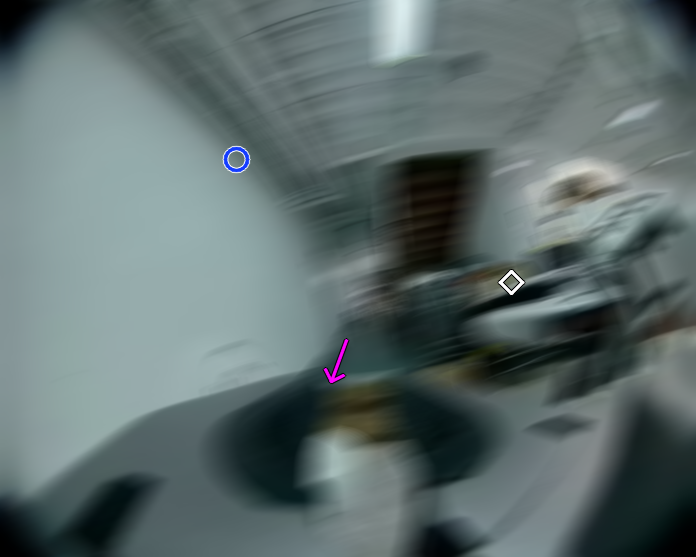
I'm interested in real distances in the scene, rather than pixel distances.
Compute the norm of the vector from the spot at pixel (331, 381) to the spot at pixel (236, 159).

2.31 m

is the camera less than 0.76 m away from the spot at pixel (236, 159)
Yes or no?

no

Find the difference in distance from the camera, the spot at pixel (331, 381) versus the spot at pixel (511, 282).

0.48 m

